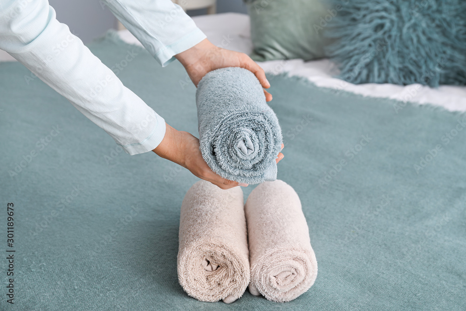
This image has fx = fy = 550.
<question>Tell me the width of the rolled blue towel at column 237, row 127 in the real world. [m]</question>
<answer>0.142 m</answer>
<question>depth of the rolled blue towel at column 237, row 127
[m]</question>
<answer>0.971 m</answer>
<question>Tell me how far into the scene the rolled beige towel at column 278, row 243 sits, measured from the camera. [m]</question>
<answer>1.022 m</answer>
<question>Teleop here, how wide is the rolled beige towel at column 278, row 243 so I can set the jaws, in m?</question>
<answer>0.115 m</answer>
